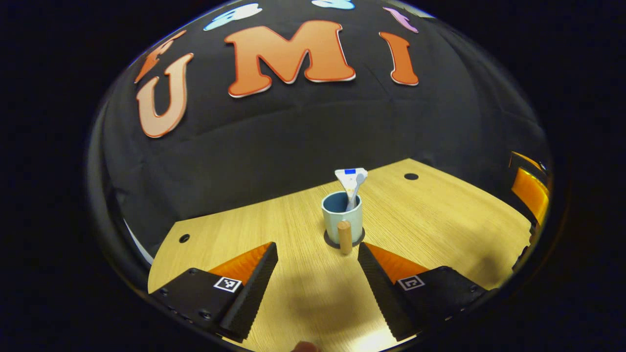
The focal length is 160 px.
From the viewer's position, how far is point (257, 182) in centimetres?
36.1

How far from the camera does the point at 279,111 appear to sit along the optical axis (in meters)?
0.284

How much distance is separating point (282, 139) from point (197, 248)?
1.554ft

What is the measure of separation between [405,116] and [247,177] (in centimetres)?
46.6

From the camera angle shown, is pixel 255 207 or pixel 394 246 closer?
pixel 394 246

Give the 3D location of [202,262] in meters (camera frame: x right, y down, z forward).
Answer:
(-0.334, 0.279, 0.317)

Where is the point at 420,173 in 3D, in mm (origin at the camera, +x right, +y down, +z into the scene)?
(378, -27, 460)

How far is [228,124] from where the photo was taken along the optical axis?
0.882 ft

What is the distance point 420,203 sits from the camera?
1.128 feet

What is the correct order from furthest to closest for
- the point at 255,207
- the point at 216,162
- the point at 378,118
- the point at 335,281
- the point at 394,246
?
the point at 255,207 → the point at 378,118 → the point at 216,162 → the point at 394,246 → the point at 335,281

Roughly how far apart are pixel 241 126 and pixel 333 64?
0.810 feet

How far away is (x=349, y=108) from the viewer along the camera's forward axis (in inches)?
12.54

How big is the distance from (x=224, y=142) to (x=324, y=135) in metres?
0.222

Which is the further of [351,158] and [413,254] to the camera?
[351,158]

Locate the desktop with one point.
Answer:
(379,340)

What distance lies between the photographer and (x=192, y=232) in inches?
15.34

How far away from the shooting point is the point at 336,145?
36.5cm

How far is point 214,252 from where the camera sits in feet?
1.152
